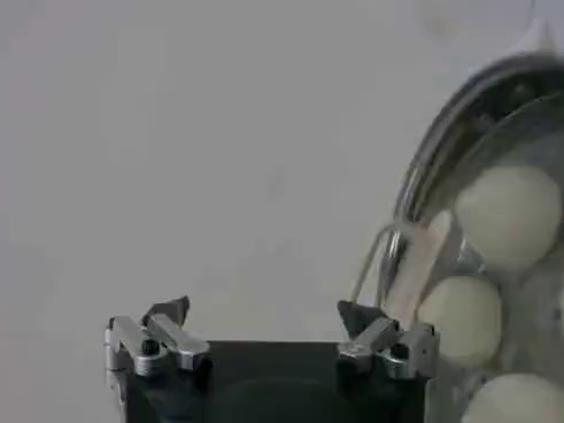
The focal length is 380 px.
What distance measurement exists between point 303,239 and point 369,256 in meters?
0.103

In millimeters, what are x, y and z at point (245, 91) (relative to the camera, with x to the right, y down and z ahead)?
(-59, -188, 591)

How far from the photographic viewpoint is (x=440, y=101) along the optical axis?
601mm

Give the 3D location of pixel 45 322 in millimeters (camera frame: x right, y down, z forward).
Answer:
(-376, 177, 566)

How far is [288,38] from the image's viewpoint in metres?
0.595

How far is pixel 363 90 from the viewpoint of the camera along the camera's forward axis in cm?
59.7

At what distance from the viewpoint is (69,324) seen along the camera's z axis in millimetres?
569

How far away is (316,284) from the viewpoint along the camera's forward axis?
0.592 meters

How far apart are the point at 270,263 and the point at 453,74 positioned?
402 mm

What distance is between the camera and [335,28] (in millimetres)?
598

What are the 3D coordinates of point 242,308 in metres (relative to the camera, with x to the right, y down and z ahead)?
(-0.062, 0.151, 0.588)

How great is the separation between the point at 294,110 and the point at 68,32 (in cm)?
38.5

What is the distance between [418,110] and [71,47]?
555 millimetres

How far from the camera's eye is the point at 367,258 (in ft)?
1.950

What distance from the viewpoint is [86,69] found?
578mm

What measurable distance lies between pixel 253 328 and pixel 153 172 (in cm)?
28.9

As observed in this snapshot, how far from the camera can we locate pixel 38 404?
559mm

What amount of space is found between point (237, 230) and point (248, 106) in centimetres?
19.4
